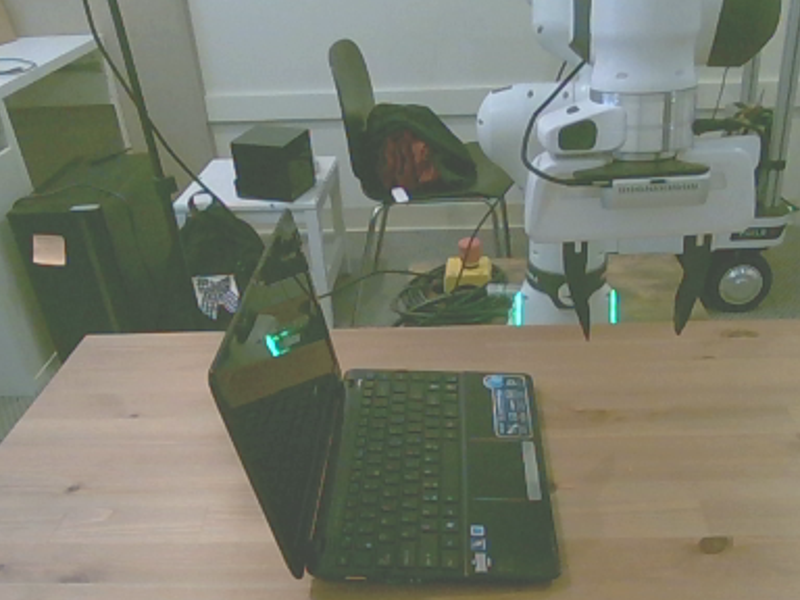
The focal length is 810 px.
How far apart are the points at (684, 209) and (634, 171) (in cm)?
6.0
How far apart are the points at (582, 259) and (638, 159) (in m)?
0.100
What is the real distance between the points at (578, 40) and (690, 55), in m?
0.100
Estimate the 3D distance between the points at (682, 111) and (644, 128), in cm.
3.2
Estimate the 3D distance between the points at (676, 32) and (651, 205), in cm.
13.9
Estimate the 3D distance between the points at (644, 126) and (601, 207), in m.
0.079
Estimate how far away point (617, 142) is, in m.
0.645
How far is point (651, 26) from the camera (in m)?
0.602
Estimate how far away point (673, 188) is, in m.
0.686
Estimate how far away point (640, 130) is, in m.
0.637
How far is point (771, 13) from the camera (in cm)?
68.0
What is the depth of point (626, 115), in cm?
63.6
